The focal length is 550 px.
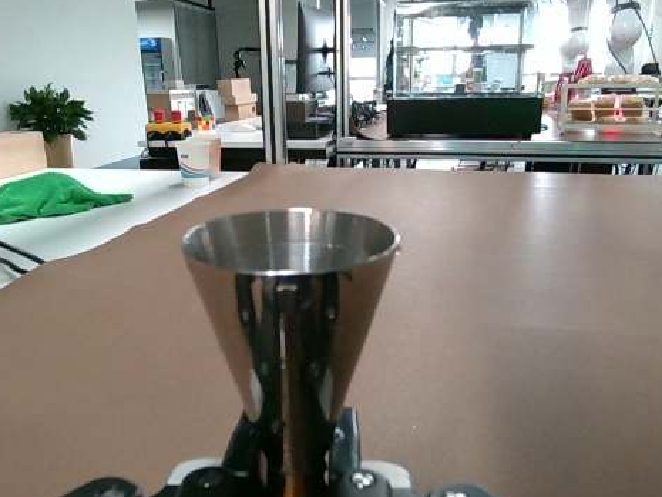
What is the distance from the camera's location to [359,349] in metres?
0.124

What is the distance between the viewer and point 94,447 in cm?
30.8

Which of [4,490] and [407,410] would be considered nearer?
[4,490]

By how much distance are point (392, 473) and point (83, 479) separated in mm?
218

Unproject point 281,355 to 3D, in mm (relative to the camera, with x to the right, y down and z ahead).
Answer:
(-10, 22, 114)

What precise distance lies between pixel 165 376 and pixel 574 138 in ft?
5.483

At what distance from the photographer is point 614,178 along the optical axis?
1054mm

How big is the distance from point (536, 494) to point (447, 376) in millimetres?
115

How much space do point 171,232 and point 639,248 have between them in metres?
0.584

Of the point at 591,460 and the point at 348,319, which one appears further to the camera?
the point at 591,460

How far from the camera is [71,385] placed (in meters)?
0.372

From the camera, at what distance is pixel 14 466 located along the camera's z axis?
0.962ft

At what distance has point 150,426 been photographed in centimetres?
32.6

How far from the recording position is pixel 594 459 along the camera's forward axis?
0.291m

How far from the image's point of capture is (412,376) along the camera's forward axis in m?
0.376

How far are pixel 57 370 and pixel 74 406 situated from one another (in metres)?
0.057

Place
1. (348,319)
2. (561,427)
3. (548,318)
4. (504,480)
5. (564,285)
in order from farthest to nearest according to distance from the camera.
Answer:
(564,285) > (548,318) > (561,427) > (504,480) > (348,319)

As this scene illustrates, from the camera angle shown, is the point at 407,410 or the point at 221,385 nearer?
the point at 407,410

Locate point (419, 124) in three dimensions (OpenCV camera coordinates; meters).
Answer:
(0.285, -0.400, 1.783)

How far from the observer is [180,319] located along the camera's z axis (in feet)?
1.544

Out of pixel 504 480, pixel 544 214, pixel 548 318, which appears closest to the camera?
pixel 504 480

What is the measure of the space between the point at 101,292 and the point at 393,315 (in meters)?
0.285

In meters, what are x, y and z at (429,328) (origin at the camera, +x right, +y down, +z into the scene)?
(0.080, 0.065, 0.447)
